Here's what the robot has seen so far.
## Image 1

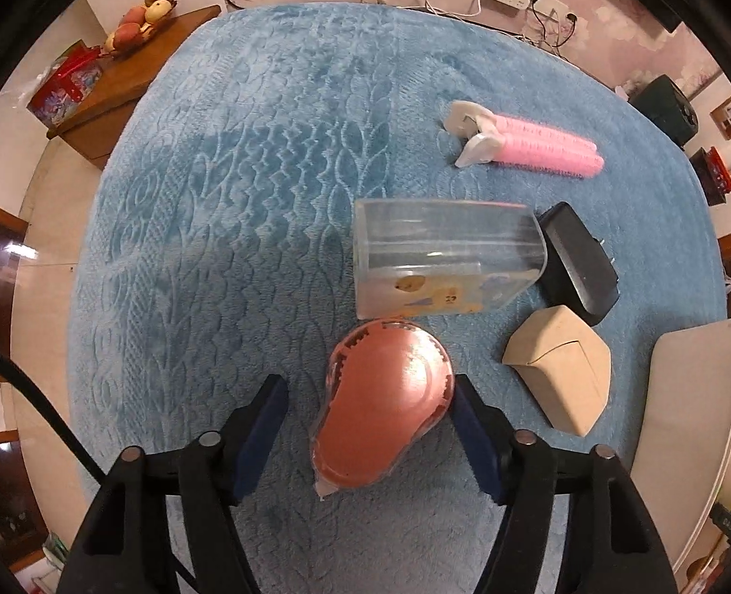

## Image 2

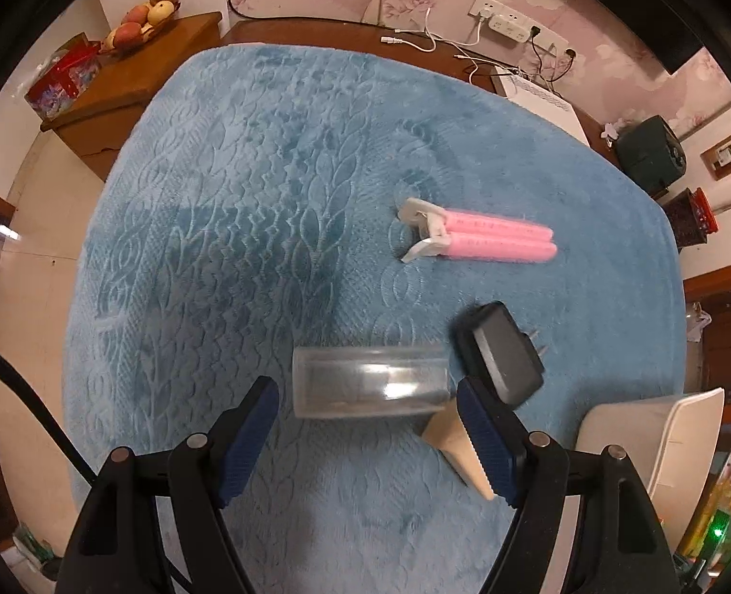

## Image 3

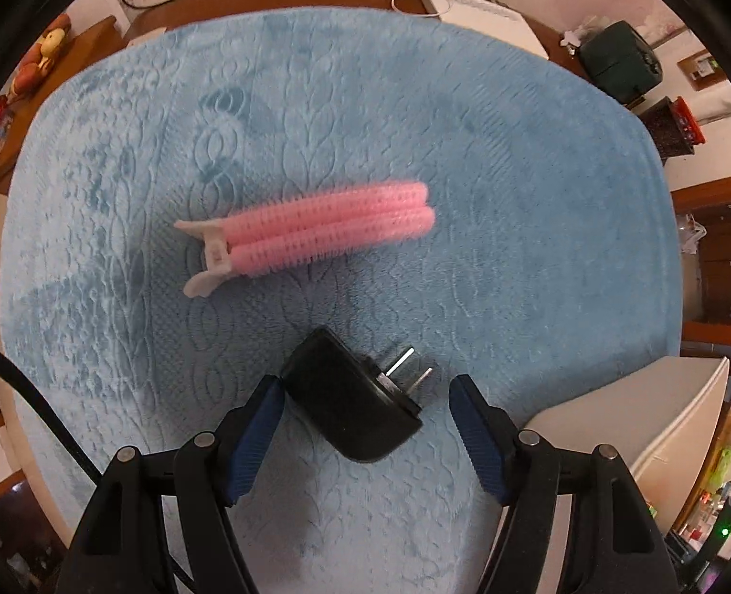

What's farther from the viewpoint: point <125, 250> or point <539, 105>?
point <539, 105>
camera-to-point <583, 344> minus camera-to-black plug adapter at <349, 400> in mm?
roughly 45 millimetres
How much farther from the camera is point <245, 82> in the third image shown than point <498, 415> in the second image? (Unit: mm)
37 millimetres
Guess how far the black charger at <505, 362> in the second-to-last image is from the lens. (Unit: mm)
roughly 142 millimetres
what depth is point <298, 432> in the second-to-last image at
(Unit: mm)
roughly 139 millimetres
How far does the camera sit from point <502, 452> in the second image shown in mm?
roughly 69 millimetres
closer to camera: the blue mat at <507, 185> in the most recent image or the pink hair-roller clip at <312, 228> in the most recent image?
the pink hair-roller clip
